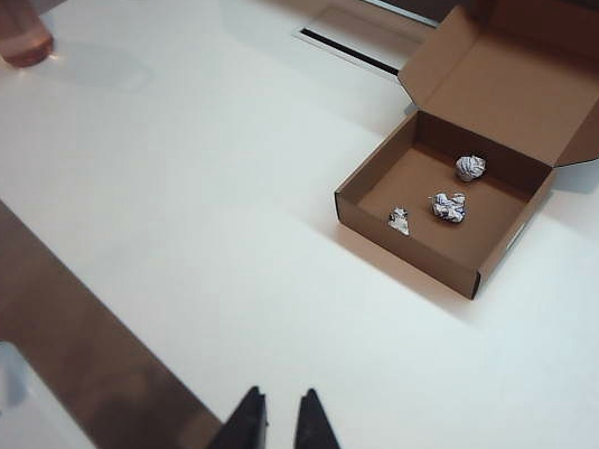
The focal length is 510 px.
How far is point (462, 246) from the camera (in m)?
0.64
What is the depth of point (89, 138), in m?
0.84
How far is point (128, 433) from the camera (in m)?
1.08
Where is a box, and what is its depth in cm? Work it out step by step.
Location: (526, 81)
Edges: (402, 69), (559, 165)
Span in the image = sqrt((559 - 402)**2 + (165 - 69)**2) = 184 px
Physical span ~ 24.5 cm
Distance = focal length * physical span / span in the image = 510 * 24.5 / 184 = 67.9 cm
